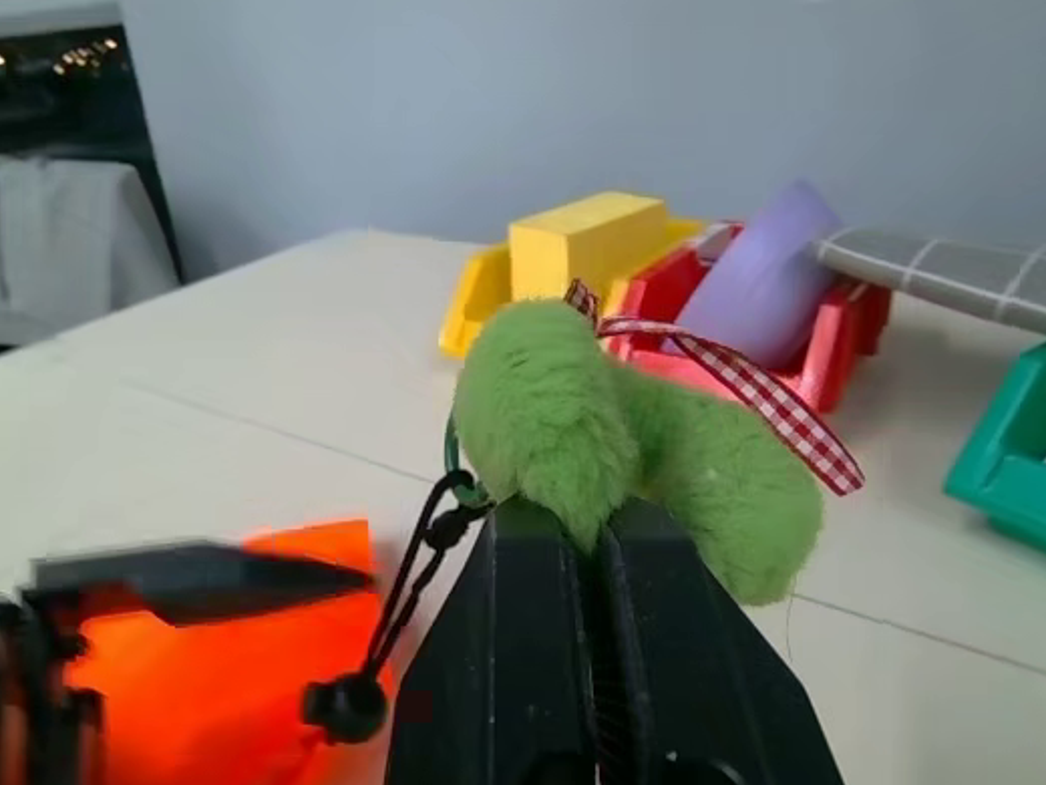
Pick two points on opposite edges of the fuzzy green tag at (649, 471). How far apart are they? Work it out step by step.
Physical span: about 5.8 cm
Edges: (465, 363), (804, 562)
Span in pixels = sqrt((804 - 465)^2 + (562 - 363)^2) = 393 px
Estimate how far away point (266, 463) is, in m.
0.465
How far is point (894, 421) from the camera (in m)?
0.422
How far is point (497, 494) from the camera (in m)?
0.098
